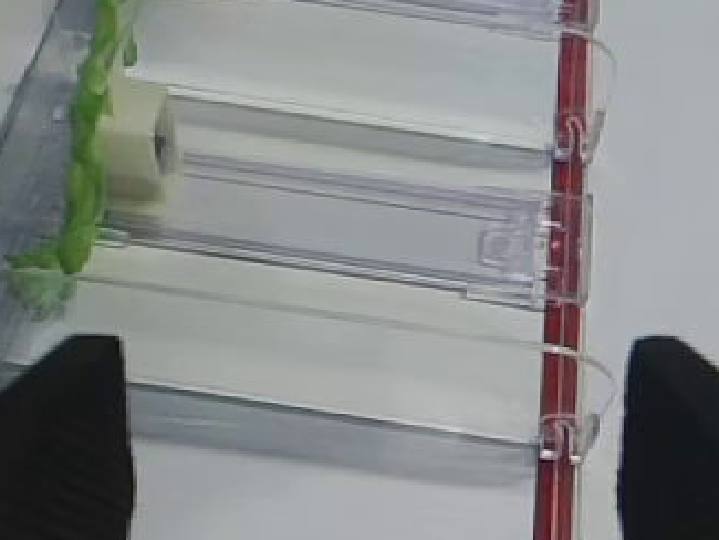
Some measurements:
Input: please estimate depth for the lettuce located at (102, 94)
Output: Roughly 23.8 cm.
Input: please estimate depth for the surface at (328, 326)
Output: Roughly 32.1 cm.
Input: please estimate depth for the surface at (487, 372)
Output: Roughly 31.4 cm.
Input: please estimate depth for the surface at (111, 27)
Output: Roughly 24.4 cm.
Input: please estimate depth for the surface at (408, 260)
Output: Roughly 33.3 cm.
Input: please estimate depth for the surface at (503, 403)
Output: Roughly 31.0 cm.
